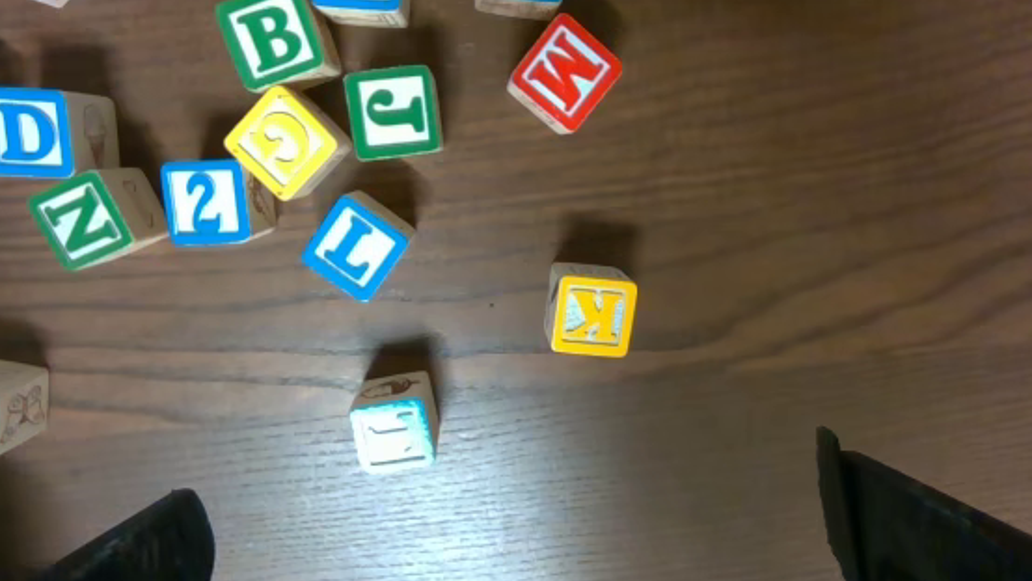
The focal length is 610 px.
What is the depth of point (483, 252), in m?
0.256
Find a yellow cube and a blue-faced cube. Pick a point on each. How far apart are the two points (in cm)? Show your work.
Yellow cube: pixel (285, 142), depth: about 21.4 cm
Blue-faced cube: pixel (356, 248), depth: about 22.4 cm
Offset in the image plane: about 4.4 cm
Depth offset = 22.4 - 21.4 = 1.0 cm
Total distance = sqrt(offset in the image plane^2 + depth offset^2) = sqrt(4.4^2 + 1.0^2) = 4.5 cm
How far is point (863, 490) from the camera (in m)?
0.084
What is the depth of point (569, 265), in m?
0.254
